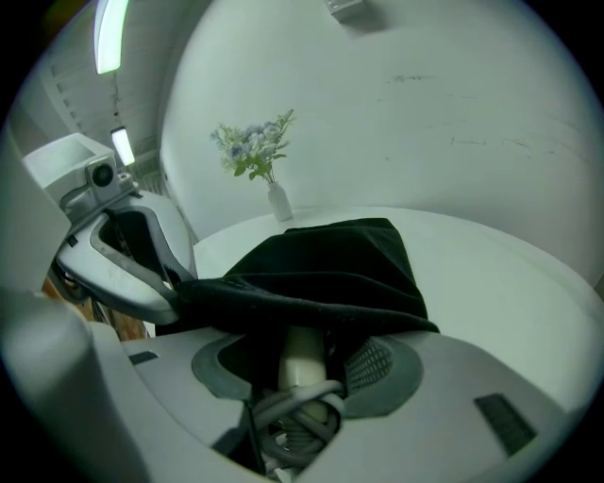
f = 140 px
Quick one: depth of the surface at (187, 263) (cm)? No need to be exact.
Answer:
It's 7 cm away.
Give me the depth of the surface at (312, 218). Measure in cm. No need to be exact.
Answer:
42 cm from the camera.
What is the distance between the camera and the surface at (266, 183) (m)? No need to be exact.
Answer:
I'd say 0.58 m.
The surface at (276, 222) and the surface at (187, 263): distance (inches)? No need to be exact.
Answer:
Roughly 17 in in a straight line.
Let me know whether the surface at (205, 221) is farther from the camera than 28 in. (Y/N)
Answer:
Y
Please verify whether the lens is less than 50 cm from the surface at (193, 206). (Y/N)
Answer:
N
